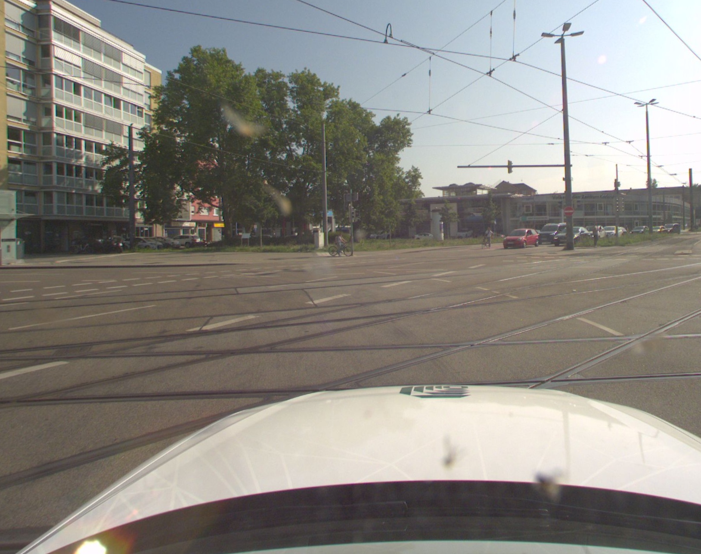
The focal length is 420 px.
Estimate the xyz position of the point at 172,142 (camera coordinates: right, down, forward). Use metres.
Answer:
(-15.96, -12.44, 41.26)

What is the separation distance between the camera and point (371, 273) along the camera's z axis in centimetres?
1480

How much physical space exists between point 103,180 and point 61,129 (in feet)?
26.3

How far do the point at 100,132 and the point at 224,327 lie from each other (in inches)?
1971

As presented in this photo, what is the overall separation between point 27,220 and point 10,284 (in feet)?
110

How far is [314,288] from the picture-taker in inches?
449

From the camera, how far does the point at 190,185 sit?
47.1 m

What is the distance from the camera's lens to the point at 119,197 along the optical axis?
4191cm

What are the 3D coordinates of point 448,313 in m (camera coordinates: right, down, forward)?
(1.80, 0.64, 7.32)

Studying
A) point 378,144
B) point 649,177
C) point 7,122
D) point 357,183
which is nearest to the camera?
point 649,177

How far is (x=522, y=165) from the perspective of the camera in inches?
1014

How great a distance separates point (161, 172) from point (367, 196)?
20.9 metres

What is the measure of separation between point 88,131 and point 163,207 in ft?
52.9

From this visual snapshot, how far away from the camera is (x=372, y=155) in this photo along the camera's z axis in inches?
2121

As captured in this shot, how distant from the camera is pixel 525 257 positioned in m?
19.0

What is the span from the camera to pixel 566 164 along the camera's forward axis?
77.3 ft

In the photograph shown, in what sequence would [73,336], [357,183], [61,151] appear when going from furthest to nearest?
[357,183]
[61,151]
[73,336]

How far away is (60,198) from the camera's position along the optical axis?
147 feet

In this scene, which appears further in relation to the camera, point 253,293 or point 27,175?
point 27,175

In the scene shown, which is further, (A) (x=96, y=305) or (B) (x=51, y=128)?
(B) (x=51, y=128)

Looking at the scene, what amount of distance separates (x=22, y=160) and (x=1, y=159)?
1.84 m

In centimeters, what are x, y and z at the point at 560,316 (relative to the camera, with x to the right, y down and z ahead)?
(355, 68, 660)
